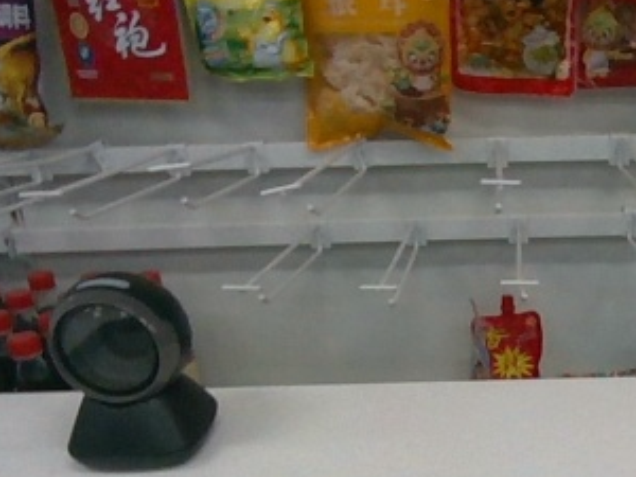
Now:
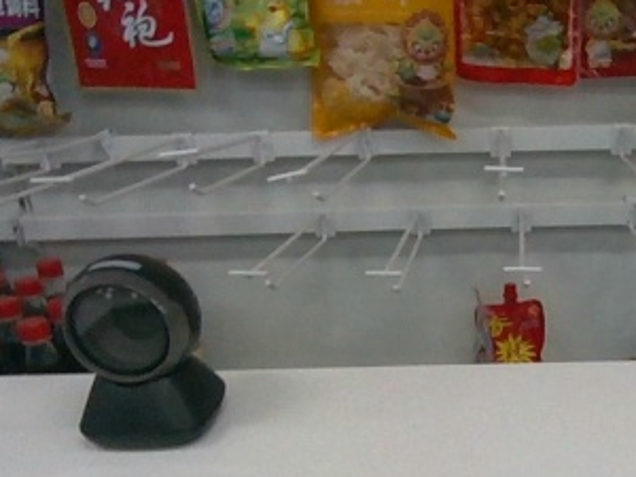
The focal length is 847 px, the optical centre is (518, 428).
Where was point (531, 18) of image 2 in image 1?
[527, 27]
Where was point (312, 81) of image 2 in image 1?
[307, 92]
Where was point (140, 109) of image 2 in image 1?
[133, 120]
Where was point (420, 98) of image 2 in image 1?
[416, 109]
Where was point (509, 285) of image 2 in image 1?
[506, 297]
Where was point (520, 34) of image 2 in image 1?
[517, 45]
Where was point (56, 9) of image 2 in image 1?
[47, 20]
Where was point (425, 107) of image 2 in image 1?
[420, 117]
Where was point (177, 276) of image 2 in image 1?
[166, 295]
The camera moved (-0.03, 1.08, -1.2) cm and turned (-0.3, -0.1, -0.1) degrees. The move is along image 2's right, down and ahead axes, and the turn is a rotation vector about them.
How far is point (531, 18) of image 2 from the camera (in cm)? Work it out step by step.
Same point in image 1: (527, 27)
Lens distortion: small
With the camera's turn undone = (527, 27) rotated by (0.3, 0.1, 0.1) degrees = (529, 22)
Disparity in y = 22 - 18 = 4 px, too small to triangulate
Estimated depth ≈ 97.7 cm
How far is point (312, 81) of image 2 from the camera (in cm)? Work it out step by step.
Same point in image 1: (307, 92)
Lens distortion: small
With the camera's turn undone = (307, 92) rotated by (0.3, 0.1, 0.1) degrees = (309, 87)
Disparity in y = 87 - 81 = 6 px, too small to triangulate
Estimated depth ≈ 101.5 cm
